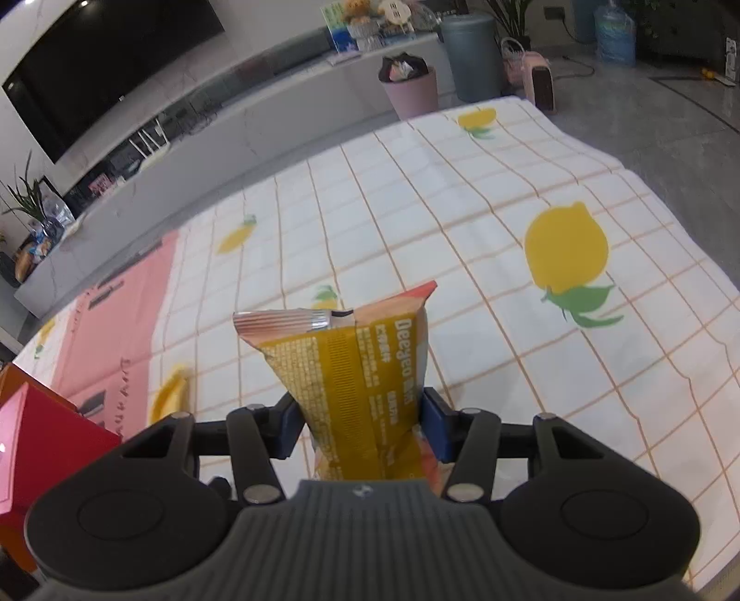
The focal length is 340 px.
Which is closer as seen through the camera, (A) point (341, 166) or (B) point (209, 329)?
(B) point (209, 329)

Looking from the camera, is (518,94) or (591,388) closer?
(591,388)

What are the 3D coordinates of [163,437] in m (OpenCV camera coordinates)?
(-0.051, 0.032, 0.073)

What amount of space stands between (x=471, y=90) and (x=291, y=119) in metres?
0.796

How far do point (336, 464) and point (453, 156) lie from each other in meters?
0.337

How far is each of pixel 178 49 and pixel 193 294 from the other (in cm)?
150.1

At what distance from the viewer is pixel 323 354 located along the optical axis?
108mm

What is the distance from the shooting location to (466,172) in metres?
0.322

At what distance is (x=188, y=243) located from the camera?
0.424 meters

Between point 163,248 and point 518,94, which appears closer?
point 163,248

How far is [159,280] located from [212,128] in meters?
1.235

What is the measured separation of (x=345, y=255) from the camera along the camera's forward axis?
0.306m

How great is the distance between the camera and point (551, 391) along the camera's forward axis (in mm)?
185

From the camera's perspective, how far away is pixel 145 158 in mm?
1400

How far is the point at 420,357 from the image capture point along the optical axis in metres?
0.115

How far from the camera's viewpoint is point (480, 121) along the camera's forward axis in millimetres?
372

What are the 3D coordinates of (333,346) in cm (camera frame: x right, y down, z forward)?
(-1.0, 1.1, 10.7)

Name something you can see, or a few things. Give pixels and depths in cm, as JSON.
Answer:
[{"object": "snack bag", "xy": [352, 370], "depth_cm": 10.7}]
